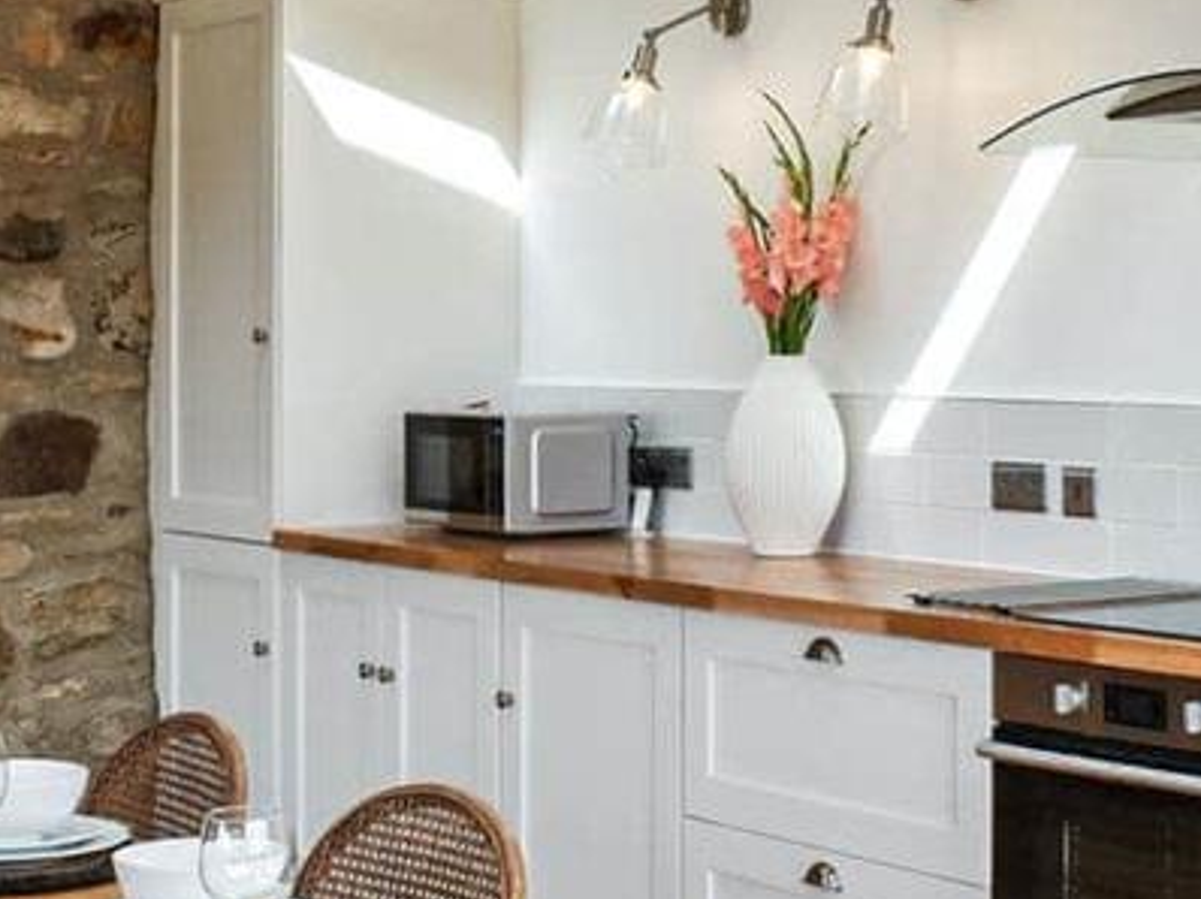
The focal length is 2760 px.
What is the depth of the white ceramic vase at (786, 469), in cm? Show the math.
Opposite edges: (785, 355), (785, 558)
True span ≈ 35.8 cm
Apparent span = 558 − 355 = 203 px
Distance from the camera = focal length × true span ÷ apparent span = 2760 × 35.8 ÷ 203 = 486.7 cm
